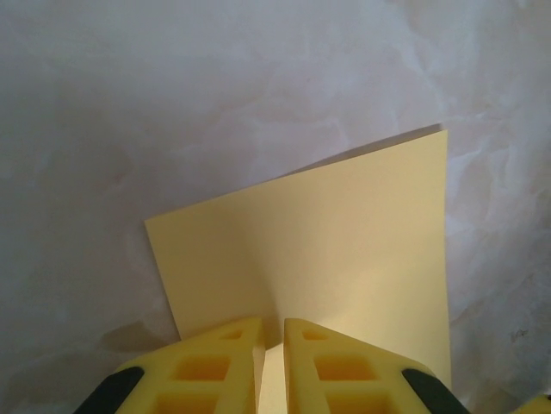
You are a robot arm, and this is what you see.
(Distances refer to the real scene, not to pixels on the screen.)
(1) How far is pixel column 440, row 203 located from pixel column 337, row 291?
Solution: Approx. 48 mm
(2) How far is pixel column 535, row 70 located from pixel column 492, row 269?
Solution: Approx. 78 mm
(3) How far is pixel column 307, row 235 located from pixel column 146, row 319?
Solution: Approx. 46 mm
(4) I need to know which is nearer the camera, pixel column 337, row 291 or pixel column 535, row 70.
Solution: Pixel column 337, row 291
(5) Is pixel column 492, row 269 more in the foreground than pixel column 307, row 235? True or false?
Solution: False
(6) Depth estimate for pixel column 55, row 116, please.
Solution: Approx. 62 mm
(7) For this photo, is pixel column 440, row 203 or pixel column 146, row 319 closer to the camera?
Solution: Pixel column 146, row 319
